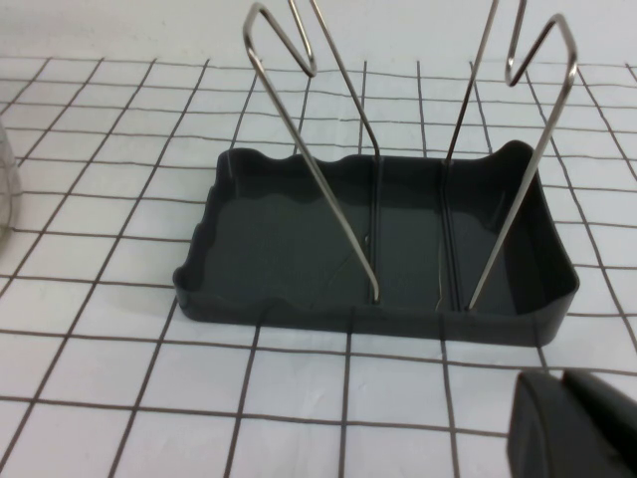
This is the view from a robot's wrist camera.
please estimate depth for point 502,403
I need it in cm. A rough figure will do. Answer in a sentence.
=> It's 30 cm away.
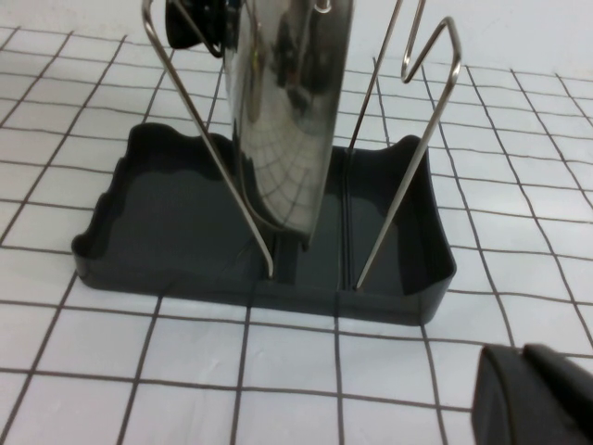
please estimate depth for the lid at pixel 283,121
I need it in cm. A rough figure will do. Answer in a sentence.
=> It's 21 cm away.
